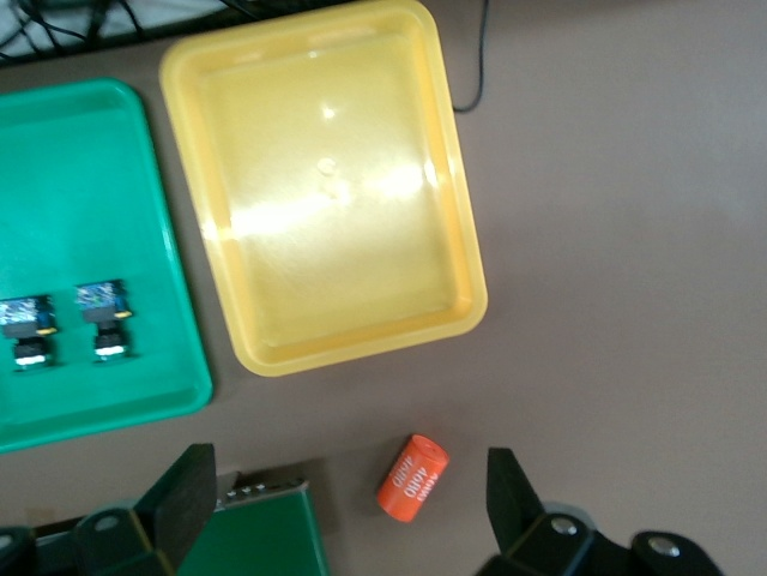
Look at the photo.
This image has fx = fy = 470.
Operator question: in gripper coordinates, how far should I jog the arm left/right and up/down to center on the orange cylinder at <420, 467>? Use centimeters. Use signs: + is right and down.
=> 4.9, 16.6
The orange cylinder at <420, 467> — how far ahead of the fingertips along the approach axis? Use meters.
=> 0.310
